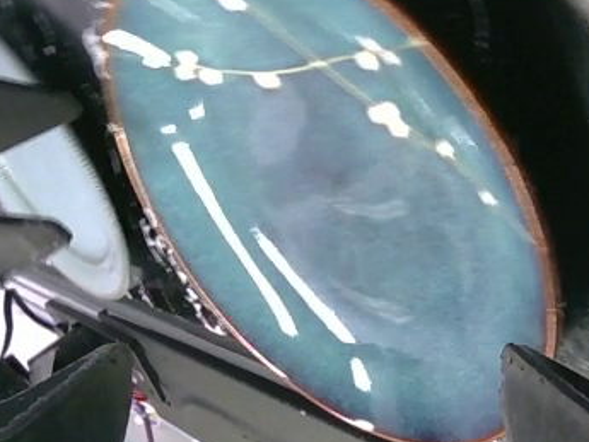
Prompt: Determine if the end effector, advanced 6 cm along its pointing direction, would still be short of the teal plate seen at (326, 180).
Response: yes

Prompt: L/R offset to the teal plate seen at (326, 180) from the tips in cm?
Response: Roughly 0.4 cm to the right for the teal plate seen at (326, 180).

